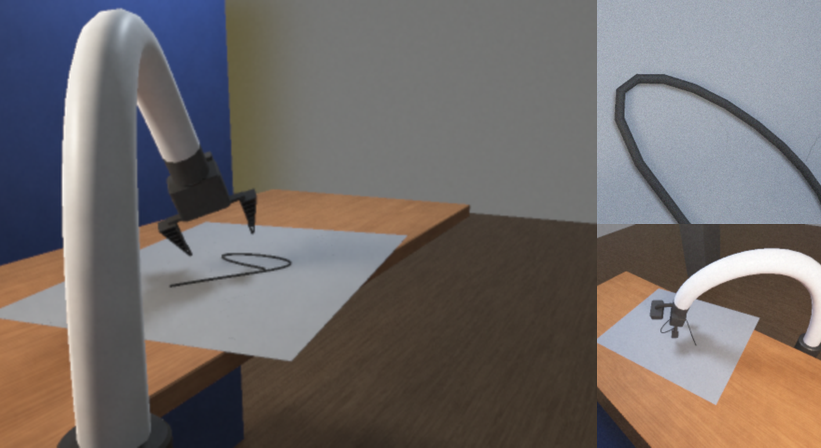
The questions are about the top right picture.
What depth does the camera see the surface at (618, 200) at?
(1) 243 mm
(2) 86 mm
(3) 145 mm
3
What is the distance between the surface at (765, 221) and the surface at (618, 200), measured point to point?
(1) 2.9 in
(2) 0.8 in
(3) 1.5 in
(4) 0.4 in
1
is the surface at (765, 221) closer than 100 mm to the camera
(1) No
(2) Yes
1
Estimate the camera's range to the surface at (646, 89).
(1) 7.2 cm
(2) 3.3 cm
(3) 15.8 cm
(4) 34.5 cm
3
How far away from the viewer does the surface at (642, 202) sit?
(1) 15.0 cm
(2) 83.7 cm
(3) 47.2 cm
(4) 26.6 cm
1
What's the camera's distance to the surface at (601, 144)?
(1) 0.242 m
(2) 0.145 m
2
